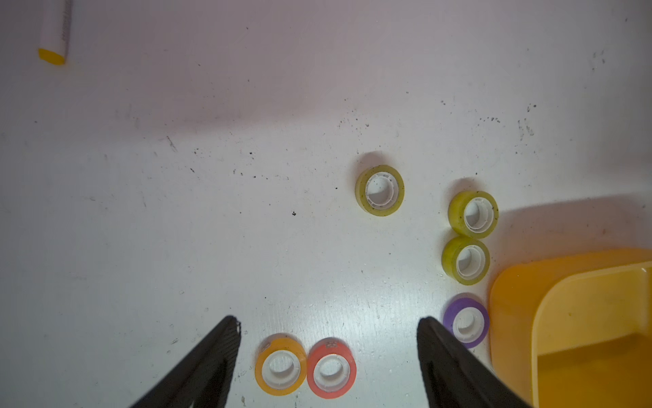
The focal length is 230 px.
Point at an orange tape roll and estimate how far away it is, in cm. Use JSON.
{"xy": [331, 363], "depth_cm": 25.2}
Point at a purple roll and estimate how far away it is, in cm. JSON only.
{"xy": [458, 306], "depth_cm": 26.0}
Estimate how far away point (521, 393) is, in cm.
22.4
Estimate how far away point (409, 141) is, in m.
0.247
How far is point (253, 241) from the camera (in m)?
0.233
